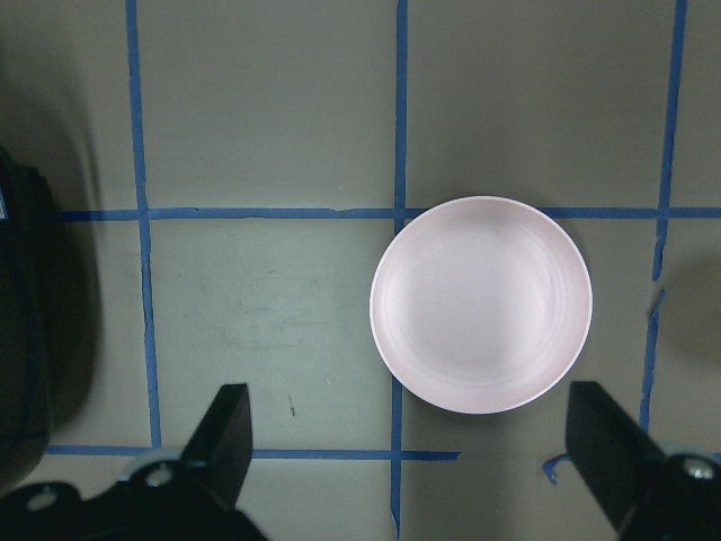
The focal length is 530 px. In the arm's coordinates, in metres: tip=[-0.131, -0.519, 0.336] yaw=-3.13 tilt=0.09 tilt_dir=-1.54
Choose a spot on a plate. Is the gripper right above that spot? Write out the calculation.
Plate: at (481, 299)
Spot straight below the gripper: (391, 271)
Offset right in the image ~ 0.083 m
Offset up in the image ~ -0.029 m
Image right, in the arm's axes = (cos(yaw), sin(yaw)) = (cos(-3.13), sin(-3.13)) = (-1.000, -0.012)
Image up, in the arm's axes = (-sin(yaw), cos(yaw)) = (0.012, -1.000)
Move = offset right * image right + offset up * image up = 0.083 * (-1.000, -0.012) + (-0.029) * (0.012, -1.000) = (-0.083, 0.028) m
Goal = tip + move = (-0.131, -0.519) + (-0.083, 0.028) = (-0.214, -0.491) m
Distance to move = sqrt((-0.083)**2 + 0.028**2) = 0.088 m
Lined up (within 0.02 m)? 0.088 >= 0.02, so no
